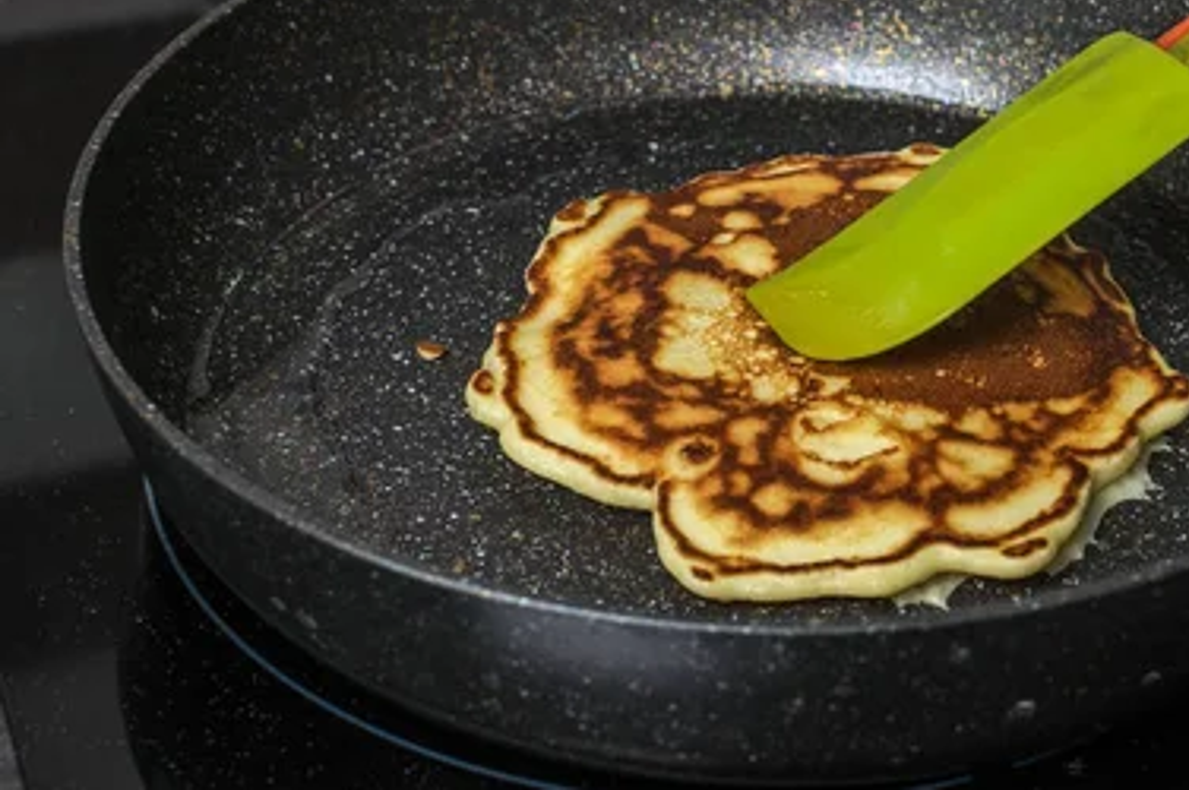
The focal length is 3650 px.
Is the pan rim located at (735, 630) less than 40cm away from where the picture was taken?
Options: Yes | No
No
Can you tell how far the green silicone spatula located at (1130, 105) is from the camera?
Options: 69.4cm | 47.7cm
69.4cm
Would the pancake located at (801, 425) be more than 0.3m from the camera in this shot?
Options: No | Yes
Yes
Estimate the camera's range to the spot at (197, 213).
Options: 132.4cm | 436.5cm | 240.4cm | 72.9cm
72.9cm
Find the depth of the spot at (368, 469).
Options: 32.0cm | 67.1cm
67.1cm
